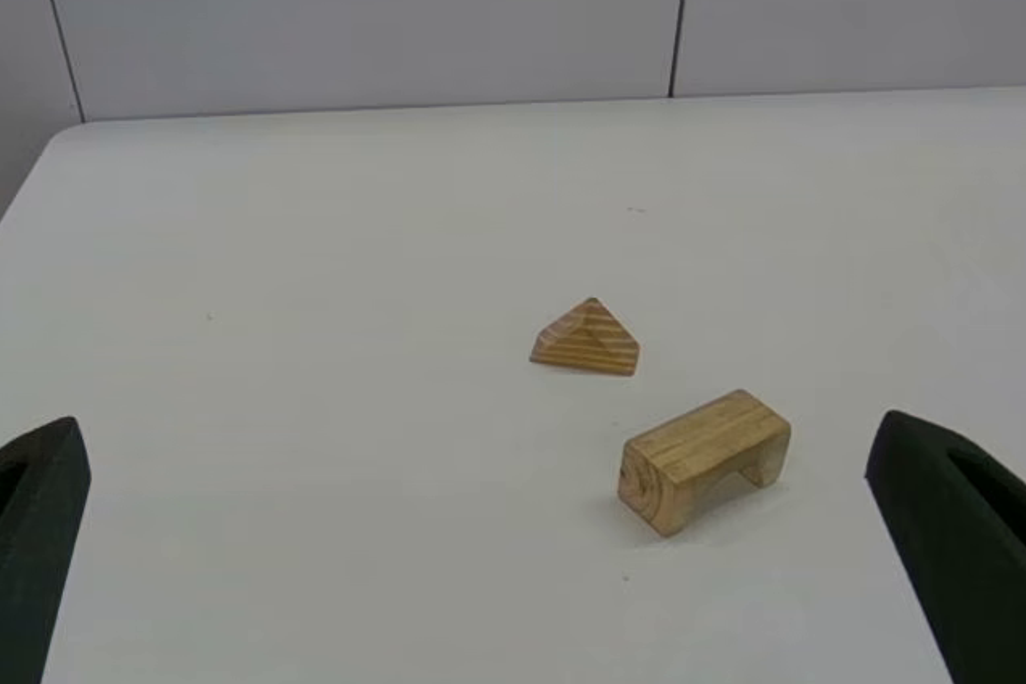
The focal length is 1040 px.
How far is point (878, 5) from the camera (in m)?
0.648
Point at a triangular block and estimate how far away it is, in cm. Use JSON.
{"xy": [588, 337], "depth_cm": 48.0}
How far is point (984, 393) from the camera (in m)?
0.455
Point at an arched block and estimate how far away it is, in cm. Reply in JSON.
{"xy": [703, 461], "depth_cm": 38.6}
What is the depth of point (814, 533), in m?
0.396
